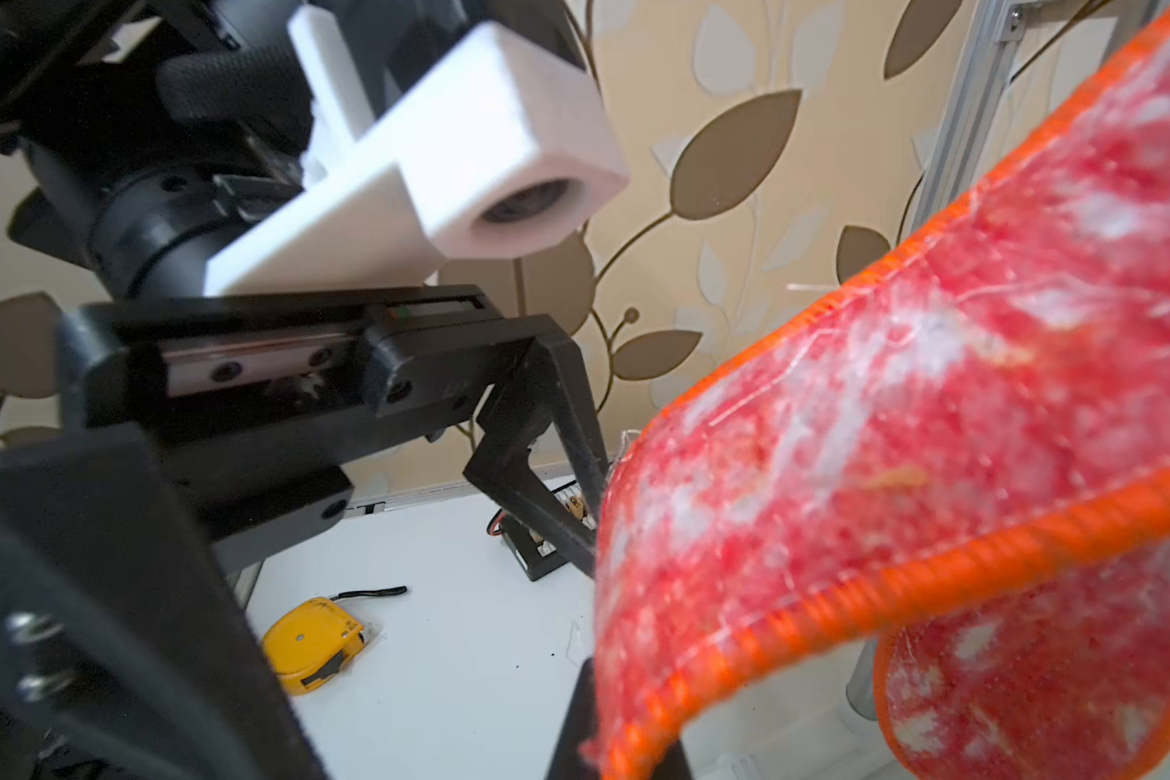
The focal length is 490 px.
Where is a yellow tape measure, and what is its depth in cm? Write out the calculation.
Location: (311, 643)
Endpoints: (314, 597), (357, 654)
Span in pixels = √((357 − 314)² + (654 − 597)²) = 71 px
Real span ≈ 5.5 cm
Distance = focal length × real span / span in pixels = 490 × 5.5 / 71 = 38.0 cm
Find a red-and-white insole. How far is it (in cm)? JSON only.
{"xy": [926, 473], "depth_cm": 5.8}
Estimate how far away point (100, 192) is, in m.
0.136
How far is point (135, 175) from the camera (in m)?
0.139
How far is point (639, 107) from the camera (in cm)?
43.7
